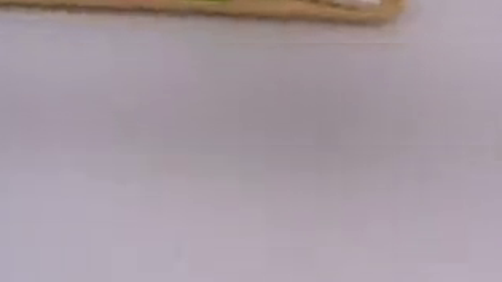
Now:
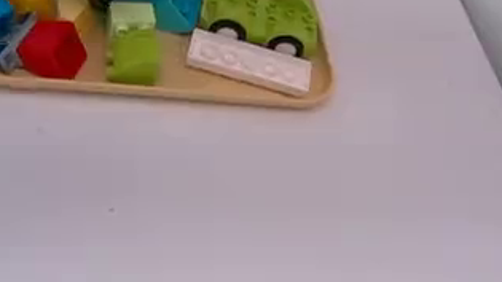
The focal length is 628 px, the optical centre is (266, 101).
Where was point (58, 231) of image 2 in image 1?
[143, 120]
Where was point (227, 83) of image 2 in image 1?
[298, 2]
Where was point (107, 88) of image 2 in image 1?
[184, 6]
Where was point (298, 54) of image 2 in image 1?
out of view
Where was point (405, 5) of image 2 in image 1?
out of view
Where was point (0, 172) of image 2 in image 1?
[90, 74]
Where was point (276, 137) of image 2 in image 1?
[349, 47]
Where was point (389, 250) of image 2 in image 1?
[471, 142]
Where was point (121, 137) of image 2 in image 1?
[200, 47]
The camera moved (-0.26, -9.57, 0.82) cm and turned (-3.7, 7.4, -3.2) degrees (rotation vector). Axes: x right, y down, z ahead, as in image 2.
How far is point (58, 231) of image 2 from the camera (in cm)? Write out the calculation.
Same point in image 1: (143, 120)
Lens distortion: small
Corrected for the turn = (143, 120) rotated by (3.7, -7.4, 3.2) degrees = (56, 70)
Shift in y = 70 - 231 = -161 px
Pixels from centre = 70 - 101 = -31 px
Depth = (focal length * move down - pixels from centre * move ahead) / shift = (628 * (-9.57) - (-31) * 0.82) / (-161) = (-6009.96 - (-25.42)) / (-161) = -5984.54 / (-161) = 37.2 cm
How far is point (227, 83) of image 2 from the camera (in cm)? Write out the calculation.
Same point in image 1: (298, 2)
Lens distortion: small
Corrected for the turn = (298, 2) rotated by (3.7, -7.4, 3.2) degrees = (223, -41)
Shift in y = -41 - 83 = -124 px
Pixels from centre = -41 - 101 = -142 px
Depth = (focal length * move down - pixels from centre * move ahead) / shift = (628 * (-9.57) - (-142) * 0.82) / (-124) = (-6009.96 - (-116.44)) / (-124) = -5893.52 / (-124) = 47.5 cm
